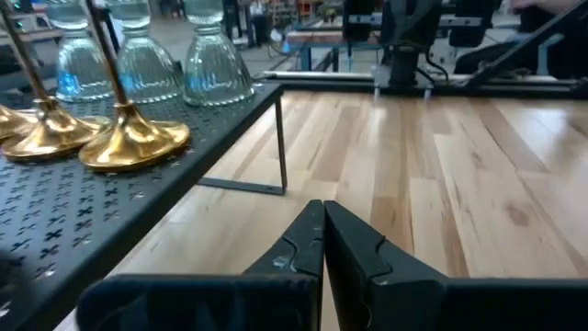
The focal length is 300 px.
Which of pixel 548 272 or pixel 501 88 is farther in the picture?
pixel 501 88

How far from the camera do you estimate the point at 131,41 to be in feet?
0.896

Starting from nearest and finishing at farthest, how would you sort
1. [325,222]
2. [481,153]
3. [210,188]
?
[325,222]
[210,188]
[481,153]

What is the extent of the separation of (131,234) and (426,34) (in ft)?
1.369

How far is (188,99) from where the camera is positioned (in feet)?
0.872

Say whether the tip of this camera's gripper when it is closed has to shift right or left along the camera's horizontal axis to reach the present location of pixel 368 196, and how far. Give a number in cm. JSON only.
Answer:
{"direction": "right", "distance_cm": 7.8}

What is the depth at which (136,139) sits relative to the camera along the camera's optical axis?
17.8cm

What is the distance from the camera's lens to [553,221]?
1.007 ft

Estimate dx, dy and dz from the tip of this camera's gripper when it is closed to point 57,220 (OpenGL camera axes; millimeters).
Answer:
(-117, -4, -23)

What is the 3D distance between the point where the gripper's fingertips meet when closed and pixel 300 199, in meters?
0.253

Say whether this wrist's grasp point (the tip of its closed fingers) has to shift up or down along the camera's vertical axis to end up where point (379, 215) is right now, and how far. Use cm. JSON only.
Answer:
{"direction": "down", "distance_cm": 3.4}

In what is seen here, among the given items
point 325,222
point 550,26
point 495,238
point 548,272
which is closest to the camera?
point 325,222

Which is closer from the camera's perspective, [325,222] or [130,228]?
[325,222]

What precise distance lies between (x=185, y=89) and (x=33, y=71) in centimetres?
10.5

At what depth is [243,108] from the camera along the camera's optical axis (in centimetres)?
25.0

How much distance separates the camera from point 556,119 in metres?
0.526

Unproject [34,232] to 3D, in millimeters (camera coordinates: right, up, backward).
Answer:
(-112, -27, -126)

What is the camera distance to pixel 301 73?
2.707 ft

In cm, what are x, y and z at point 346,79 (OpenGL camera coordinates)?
(12.7, 22.2, -74.6)

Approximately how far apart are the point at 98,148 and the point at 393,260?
184 mm

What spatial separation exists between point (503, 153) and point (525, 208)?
0.453 ft

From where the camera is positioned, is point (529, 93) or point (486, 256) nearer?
point (486, 256)

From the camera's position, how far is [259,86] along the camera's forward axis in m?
0.301

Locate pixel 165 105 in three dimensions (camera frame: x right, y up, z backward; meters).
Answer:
(-0.118, 0.057, -0.268)

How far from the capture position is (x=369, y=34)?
444 mm

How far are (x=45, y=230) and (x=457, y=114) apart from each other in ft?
2.026

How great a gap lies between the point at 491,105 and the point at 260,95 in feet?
1.769
